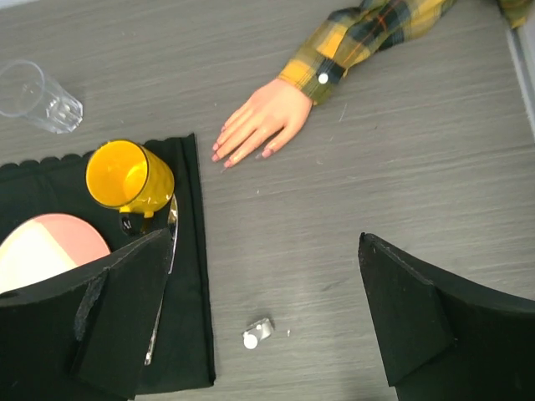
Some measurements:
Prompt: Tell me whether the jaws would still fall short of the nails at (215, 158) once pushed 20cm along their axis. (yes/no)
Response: Yes

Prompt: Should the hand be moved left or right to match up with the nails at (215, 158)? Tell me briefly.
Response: Relative to the gripper, the nails at (215, 158) is on the left.

